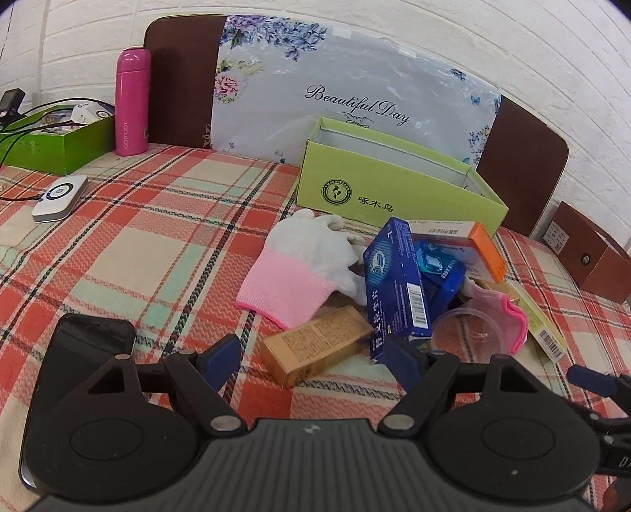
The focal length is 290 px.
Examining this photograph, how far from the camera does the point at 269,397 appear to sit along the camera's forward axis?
17.8 cm

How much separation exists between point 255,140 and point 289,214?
212 mm

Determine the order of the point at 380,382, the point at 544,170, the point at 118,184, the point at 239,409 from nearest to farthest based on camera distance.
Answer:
the point at 239,409 < the point at 380,382 < the point at 118,184 < the point at 544,170

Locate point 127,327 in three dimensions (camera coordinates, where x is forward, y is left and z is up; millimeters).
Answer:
(181, 135, -45)

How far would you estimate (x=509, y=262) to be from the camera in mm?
402

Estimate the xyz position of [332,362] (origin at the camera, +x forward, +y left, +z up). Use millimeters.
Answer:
(202, -15, -69)

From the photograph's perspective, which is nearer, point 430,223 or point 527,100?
point 430,223

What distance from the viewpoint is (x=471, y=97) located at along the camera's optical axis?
14.97 inches

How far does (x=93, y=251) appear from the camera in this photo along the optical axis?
232 millimetres

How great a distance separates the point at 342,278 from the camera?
0.240 meters

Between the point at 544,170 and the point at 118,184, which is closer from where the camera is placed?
the point at 118,184

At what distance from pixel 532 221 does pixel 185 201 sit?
0.659 m

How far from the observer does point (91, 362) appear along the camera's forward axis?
151mm

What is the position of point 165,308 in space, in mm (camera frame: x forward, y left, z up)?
(212, 117, -33)

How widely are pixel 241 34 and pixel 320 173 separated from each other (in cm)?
29.1

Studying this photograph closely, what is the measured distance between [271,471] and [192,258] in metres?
0.244

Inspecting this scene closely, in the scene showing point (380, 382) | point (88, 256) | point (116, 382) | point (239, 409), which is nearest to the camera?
point (116, 382)

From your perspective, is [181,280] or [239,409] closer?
[239,409]

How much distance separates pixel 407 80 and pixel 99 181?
1.610ft

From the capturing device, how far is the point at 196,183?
14.31 inches

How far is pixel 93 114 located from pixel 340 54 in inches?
18.11

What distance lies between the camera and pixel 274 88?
0.410 meters

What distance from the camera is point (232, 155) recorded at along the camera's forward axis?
46.7cm
